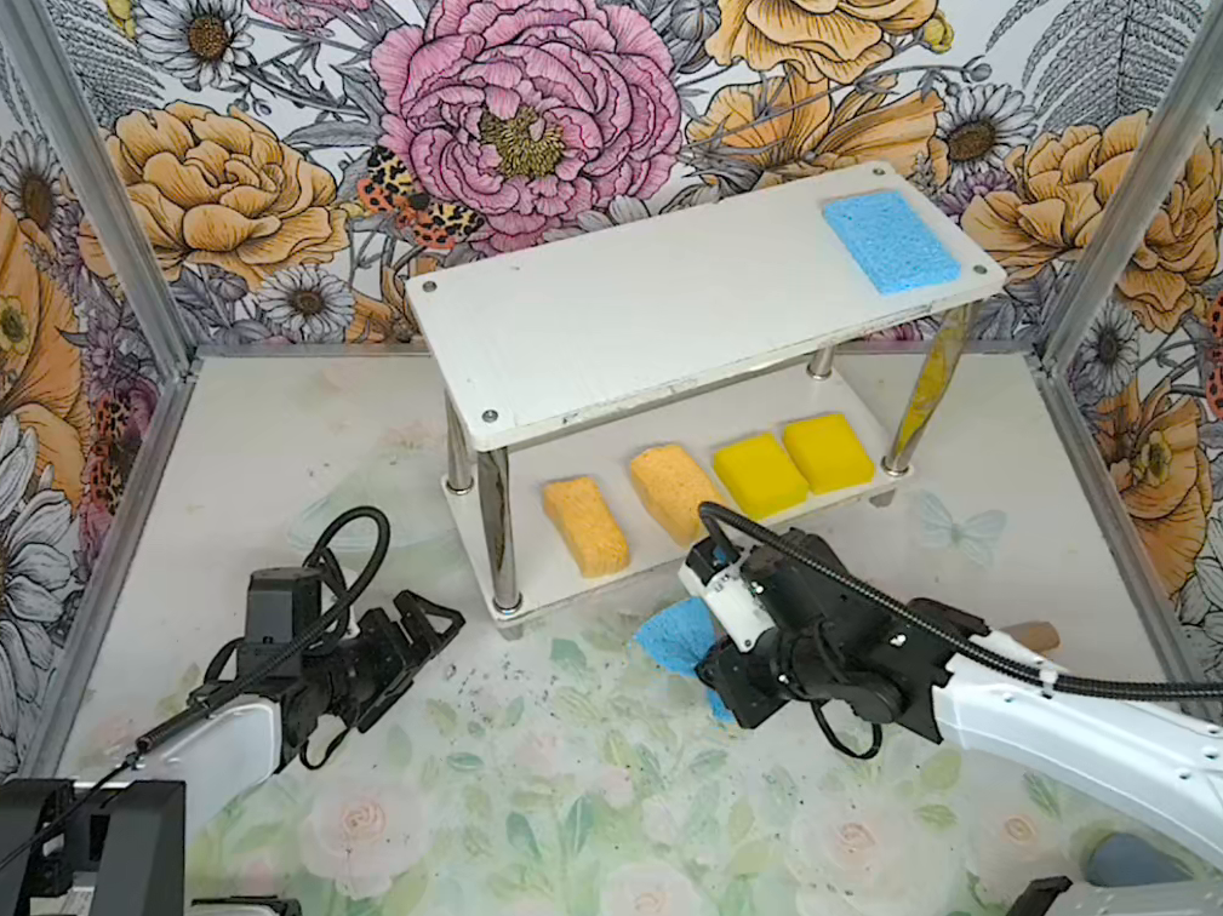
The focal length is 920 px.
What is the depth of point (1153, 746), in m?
0.484
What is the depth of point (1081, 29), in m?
0.962
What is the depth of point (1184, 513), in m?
1.028
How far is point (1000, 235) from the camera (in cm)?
116.0
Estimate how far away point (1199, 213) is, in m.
1.009
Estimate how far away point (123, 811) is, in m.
0.455
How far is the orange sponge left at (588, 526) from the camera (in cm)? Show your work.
Edge pixels: (560, 476), (615, 576)
Real size ≈ 12.3 cm
Size in the image = √((615 - 560)² + (576 - 476)²) = 114 px
Distance = focal length · real size / size in the image = 920 · 12.3 / 114 = 99.3 cm
